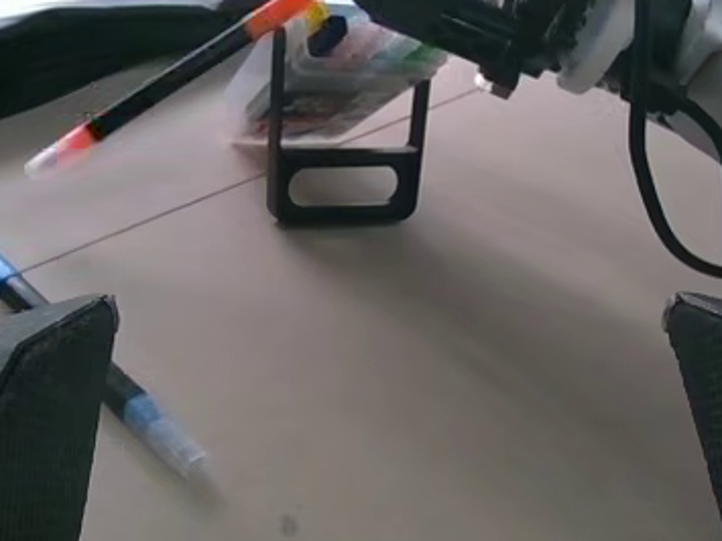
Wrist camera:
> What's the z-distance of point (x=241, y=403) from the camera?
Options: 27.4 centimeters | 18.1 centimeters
27.4 centimeters
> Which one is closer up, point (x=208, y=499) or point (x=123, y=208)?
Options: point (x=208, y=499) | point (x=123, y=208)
point (x=208, y=499)
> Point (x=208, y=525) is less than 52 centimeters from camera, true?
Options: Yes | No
Yes
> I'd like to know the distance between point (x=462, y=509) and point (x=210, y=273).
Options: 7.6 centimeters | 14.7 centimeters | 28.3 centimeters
14.7 centimeters
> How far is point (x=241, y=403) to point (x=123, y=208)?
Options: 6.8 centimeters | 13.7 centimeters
13.7 centimeters
